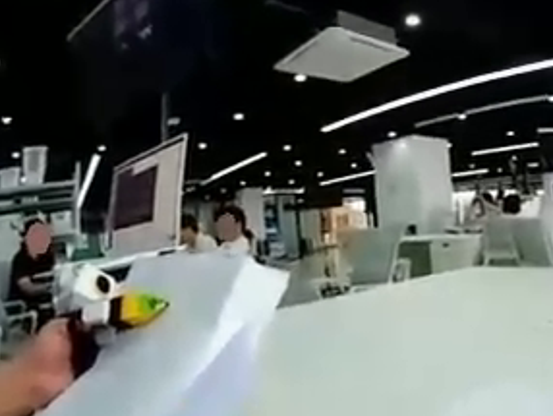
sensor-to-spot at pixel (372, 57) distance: 3.48 m.
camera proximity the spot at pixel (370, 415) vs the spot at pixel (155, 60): The spot at pixel (370, 415).
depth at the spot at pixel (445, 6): 3.07 m.
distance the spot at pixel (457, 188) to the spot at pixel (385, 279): 4.17 m.
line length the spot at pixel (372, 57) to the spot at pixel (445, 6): 0.81 m.
